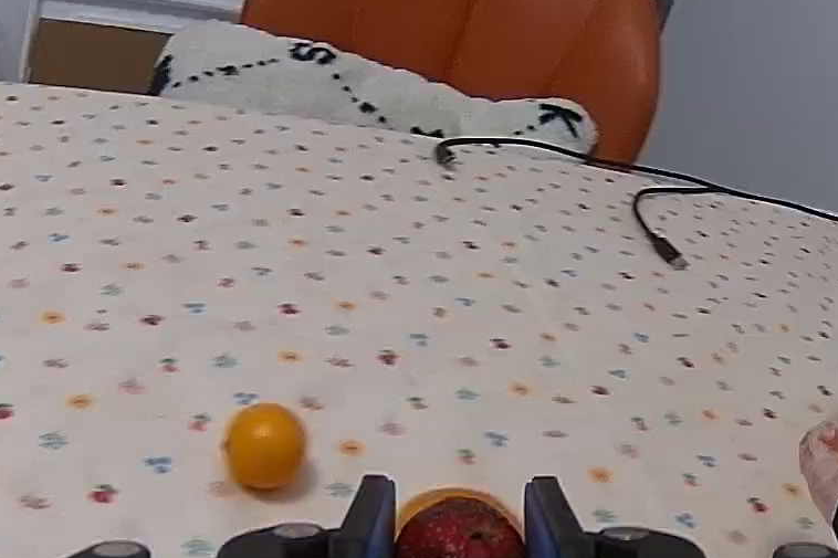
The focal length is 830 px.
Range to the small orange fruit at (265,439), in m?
~0.224 m
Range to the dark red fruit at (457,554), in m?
~0.137 m
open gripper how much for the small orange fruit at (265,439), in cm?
~2.4 cm
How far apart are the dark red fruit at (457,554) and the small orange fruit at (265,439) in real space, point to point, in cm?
~10.3 cm
